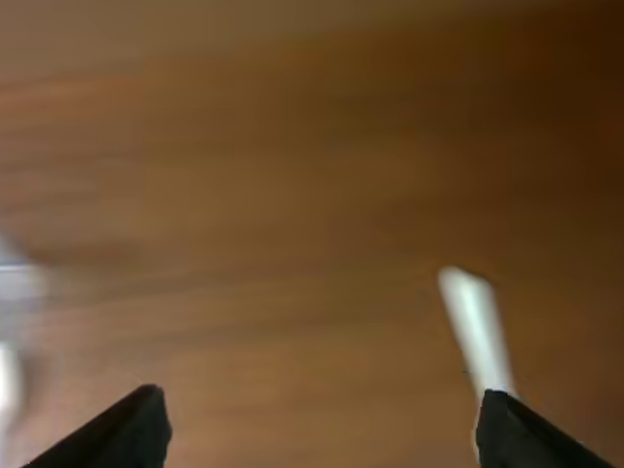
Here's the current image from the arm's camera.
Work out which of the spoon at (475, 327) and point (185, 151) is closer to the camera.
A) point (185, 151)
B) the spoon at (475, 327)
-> B
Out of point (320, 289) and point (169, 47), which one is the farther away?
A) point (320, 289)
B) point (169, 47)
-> B
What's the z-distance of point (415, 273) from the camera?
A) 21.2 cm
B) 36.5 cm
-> B
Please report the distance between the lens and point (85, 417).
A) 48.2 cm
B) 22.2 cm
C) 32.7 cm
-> C
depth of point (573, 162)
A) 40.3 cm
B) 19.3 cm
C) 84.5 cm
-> A
